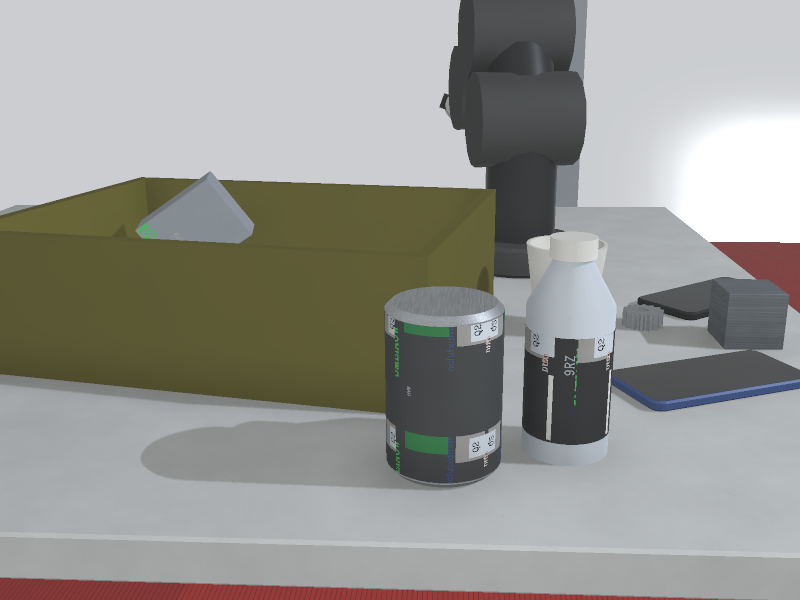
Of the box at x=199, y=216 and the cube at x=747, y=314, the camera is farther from the box.
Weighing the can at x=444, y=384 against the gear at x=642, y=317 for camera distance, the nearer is the can.
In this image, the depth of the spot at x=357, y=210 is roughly 91.6 centimetres.
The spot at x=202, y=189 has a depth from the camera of 86.9 centimetres.
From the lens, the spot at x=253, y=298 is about 65.0 centimetres away.
